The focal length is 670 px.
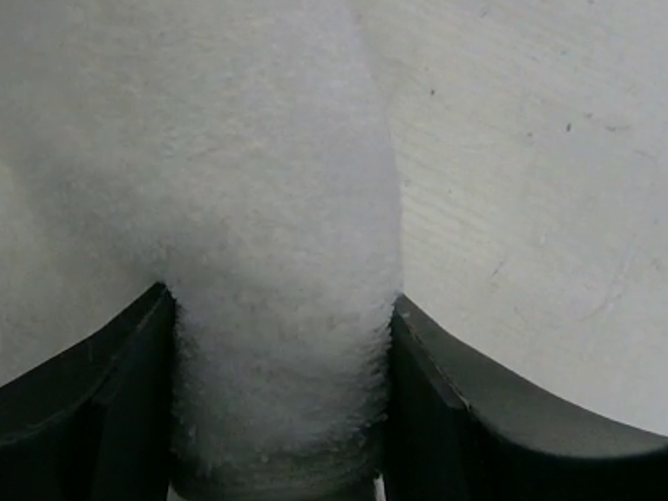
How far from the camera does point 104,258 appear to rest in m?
0.172

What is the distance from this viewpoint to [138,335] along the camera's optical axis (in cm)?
10.6

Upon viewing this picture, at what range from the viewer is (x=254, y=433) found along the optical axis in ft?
0.413

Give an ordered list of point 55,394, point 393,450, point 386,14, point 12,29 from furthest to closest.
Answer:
point 386,14 → point 12,29 → point 393,450 → point 55,394

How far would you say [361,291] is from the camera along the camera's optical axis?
0.427 ft

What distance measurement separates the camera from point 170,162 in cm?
14.0

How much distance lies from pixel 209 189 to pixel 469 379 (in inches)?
2.60

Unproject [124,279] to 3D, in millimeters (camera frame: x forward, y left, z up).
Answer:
(170, 54, -7)

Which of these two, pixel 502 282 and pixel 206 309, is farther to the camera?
pixel 502 282

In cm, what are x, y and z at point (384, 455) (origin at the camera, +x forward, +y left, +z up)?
(12.9, -0.9, -3.9)

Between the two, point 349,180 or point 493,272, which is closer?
point 349,180

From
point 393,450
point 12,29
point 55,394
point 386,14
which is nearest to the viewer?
point 55,394

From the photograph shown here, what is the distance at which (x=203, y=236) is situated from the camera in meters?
0.132

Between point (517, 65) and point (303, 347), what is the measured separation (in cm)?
13.1

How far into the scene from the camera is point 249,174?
131 millimetres

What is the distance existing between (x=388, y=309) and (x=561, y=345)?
0.107 m

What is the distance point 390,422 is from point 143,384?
4.6 cm

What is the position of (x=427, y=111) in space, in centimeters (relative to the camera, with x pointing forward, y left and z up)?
(20.6, -2.8, 4.3)

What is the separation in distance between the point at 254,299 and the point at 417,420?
4.2cm

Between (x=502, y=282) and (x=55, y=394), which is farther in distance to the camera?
(x=502, y=282)

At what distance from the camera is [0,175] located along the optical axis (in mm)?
177

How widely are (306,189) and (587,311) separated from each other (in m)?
0.124

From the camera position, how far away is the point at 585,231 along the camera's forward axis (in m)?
0.217
